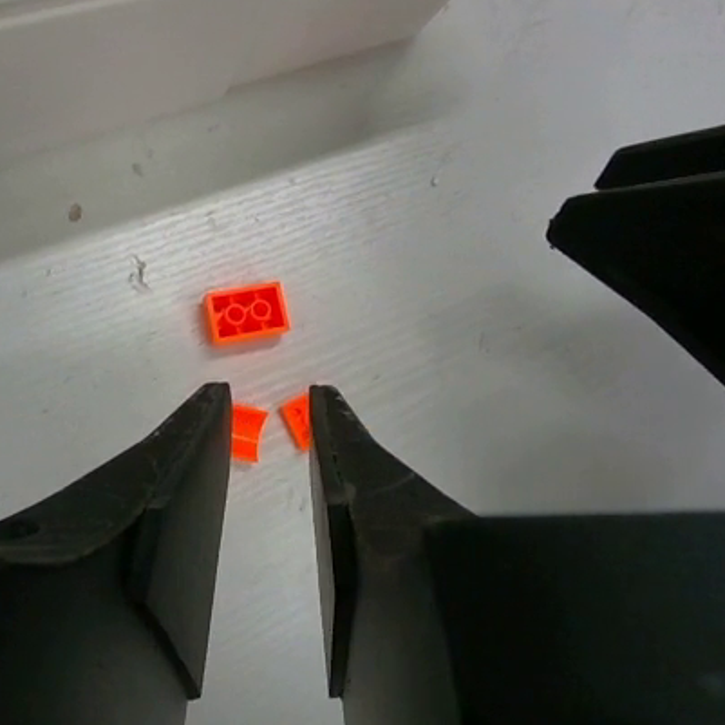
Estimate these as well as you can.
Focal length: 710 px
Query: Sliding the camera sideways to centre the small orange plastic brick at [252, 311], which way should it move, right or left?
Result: left
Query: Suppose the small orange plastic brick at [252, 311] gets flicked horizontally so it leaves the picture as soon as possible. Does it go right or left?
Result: left
